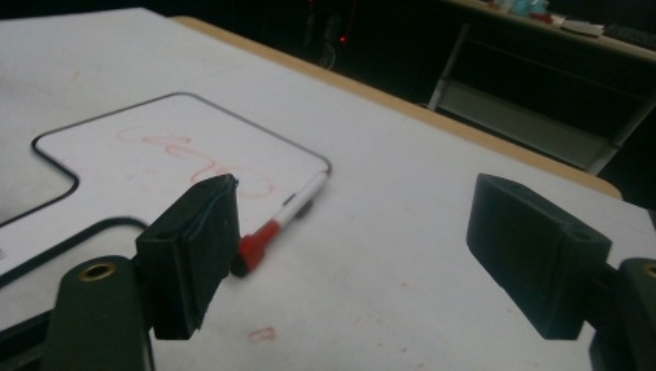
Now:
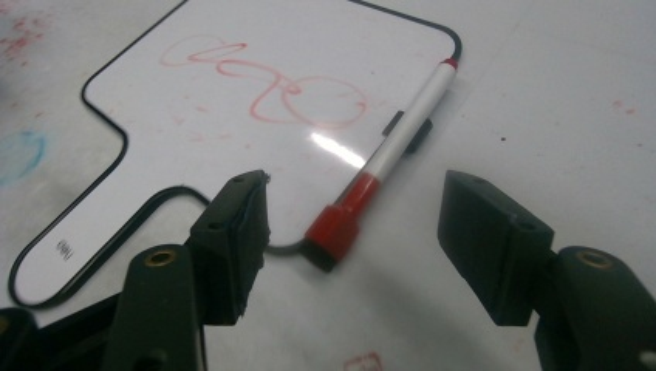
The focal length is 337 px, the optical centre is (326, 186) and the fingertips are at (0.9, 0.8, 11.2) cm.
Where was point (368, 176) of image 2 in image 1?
[275, 223]
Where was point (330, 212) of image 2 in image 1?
[249, 238]
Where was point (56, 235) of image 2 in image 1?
out of view
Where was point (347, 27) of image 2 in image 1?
[263, 145]
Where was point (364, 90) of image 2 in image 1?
[272, 180]
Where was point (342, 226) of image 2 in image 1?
[255, 249]
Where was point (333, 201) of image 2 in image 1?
[252, 233]
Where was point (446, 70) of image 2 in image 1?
[322, 176]
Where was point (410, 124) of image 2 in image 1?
[300, 199]
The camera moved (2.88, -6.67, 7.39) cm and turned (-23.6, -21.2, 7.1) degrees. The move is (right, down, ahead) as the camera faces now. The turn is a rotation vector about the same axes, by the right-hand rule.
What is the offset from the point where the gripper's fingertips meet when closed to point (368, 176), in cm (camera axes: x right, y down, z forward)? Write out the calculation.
Same point in image 1: (275, 223)
Lens distortion: small
With the camera's turn undone = (275, 223) rotated by (23.6, 21.2, -7.1) degrees = (399, 77)
Disparity in y = 77 - 176 = -99 px
Pixels from centre = 77 - 186 = -109 px
Depth = (focal length * move down - pixels from centre * move ahead) / disparity = (337 * (-6.67) - (-109) * 7.39) / (-99) = (-2247.79 - (-805.51)) / (-99) = -1442.28 / (-99) = 14.6 cm
Right of the camera = (x - centre x) * depth / focal length = (368 - 326) * 14.6 / 337 = 1.8 cm
Down from the camera = (y - centre y) * depth / focal length = (176 - 186) * 14.6 / 337 = -0.4 cm
Offset = (right, down, depth) - fingertips = (1.8, -0.4, 14.6) - (0.9, 0.8, 11.2) = (0.9, -1.2, 3.4) cm
Between the fingers? no
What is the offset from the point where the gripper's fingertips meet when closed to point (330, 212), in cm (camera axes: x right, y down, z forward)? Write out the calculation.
Same point in image 1: (249, 238)
Lens distortion: small
With the camera's turn undone = (249, 238) rotated by (23.6, 21.2, -7.1) degrees = (375, 97)
Disparity in y = 97 - 212 = -115 px
Pixels from centre = 97 - 186 = -89 px
Depth = (focal length * move down - pixels from centre * move ahead) / disparity = (337 * (-6.67) - (-89) * 7.39) / (-115) = (-2247.79 - (-657.71)) / (-115) = -1590.08 / (-115) = 13.8 cm
Right of the camera = (x - centre x) * depth / focal length = (330 - 326) * 13.8 / 337 = 0.2 cm
Down from the camera = (y - centre y) * depth / focal length = (212 - 186) * 13.8 / 337 = 1.1 cm
Offset = (right, down, depth) - fingertips = (0.2, 1.1, 13.8) - (0.9, 0.8, 11.2) = (-0.7, 0.3, 2.6) cm
Between the fingers? no
